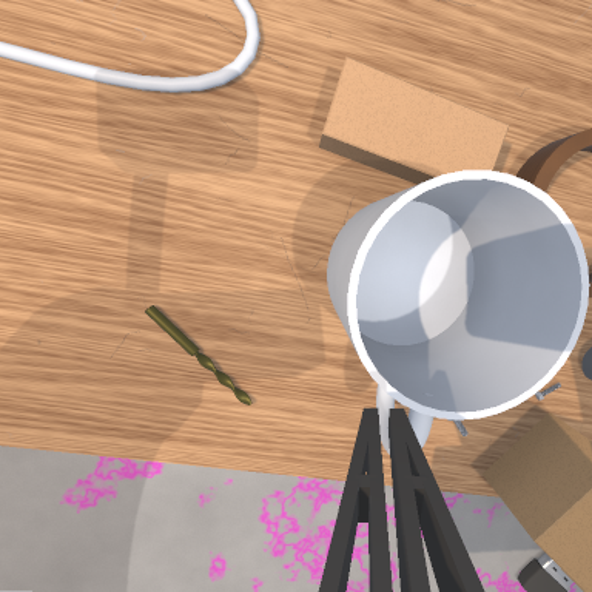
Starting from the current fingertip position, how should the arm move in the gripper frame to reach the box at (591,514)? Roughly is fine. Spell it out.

Right eleven centimetres, down ten centimetres and forward four centimetres

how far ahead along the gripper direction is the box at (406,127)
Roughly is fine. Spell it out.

Eleven centimetres

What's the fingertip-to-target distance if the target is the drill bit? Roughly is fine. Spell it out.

Thirteen centimetres

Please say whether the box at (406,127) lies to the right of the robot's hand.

Yes

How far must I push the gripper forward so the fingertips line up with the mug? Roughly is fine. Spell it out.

Twelve centimetres

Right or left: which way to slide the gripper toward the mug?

Right

